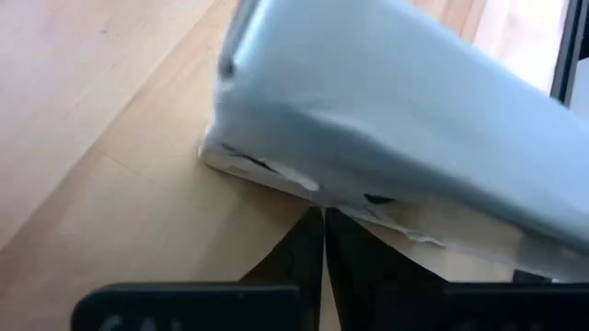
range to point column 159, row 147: 97 mm
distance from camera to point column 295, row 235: 80 mm
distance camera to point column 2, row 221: 79 mm
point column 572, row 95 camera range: 199 mm
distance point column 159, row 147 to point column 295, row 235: 54 mm
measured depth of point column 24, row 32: 87 mm
